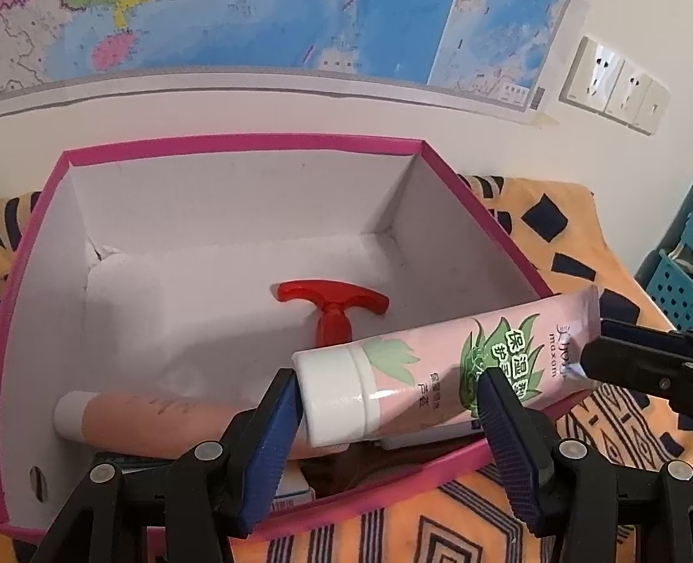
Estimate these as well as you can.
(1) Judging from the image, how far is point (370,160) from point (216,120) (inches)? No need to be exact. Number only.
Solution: 5
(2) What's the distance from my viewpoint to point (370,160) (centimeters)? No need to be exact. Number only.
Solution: 30
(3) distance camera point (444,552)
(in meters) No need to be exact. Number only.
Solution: 0.18
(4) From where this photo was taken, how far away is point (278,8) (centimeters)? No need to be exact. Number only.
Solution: 23
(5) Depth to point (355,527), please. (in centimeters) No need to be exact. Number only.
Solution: 19
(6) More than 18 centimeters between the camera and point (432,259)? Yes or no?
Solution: Yes.
